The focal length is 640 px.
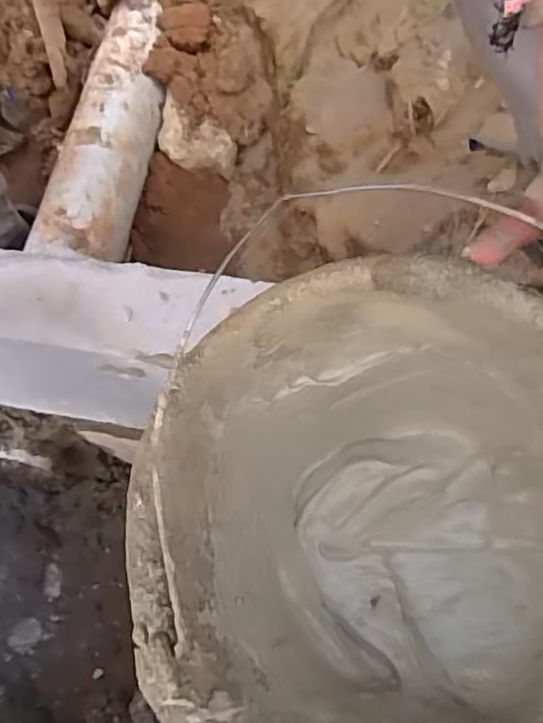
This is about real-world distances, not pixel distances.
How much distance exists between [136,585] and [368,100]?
64.9cm

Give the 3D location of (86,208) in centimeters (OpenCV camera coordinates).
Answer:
(-22.8, -19.0, 80.2)

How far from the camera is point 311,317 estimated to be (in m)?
0.29

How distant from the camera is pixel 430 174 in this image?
2.249 ft

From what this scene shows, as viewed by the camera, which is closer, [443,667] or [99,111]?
[443,667]

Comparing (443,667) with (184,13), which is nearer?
(443,667)

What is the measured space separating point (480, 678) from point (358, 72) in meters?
0.64

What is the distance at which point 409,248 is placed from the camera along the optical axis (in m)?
0.67

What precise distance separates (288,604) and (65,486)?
0.59 meters

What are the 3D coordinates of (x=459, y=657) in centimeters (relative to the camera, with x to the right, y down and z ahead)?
(10.2, 16.0, 34.8)

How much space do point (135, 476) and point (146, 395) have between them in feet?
0.85

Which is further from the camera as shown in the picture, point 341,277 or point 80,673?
point 80,673

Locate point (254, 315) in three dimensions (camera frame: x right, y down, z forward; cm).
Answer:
(-0.7, -2.1, 29.0)

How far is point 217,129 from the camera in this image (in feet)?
2.95

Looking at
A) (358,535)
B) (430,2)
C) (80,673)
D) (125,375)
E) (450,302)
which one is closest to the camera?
(450,302)

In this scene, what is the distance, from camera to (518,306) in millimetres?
256

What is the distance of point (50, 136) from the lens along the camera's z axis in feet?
3.02

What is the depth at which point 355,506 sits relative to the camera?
380 millimetres

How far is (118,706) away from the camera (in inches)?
30.10

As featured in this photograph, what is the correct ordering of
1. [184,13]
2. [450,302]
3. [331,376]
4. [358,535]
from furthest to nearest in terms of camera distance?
[184,13]
[358,535]
[331,376]
[450,302]

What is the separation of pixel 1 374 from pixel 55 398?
0.167 ft

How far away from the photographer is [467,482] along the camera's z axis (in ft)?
1.24

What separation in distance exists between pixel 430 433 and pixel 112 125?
25.98 inches
